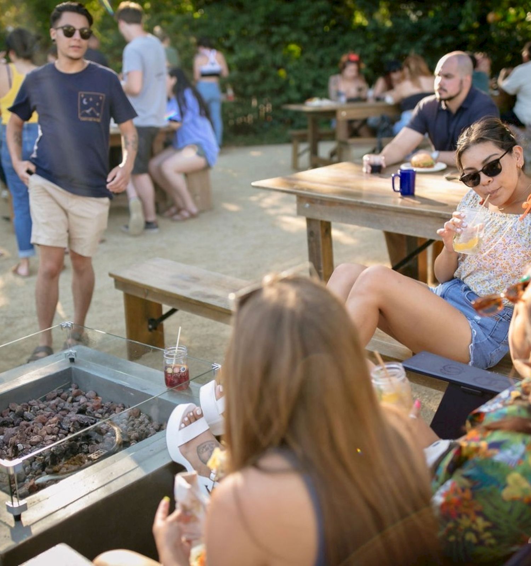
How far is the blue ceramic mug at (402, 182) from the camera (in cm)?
373.2
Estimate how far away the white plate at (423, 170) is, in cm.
430.5
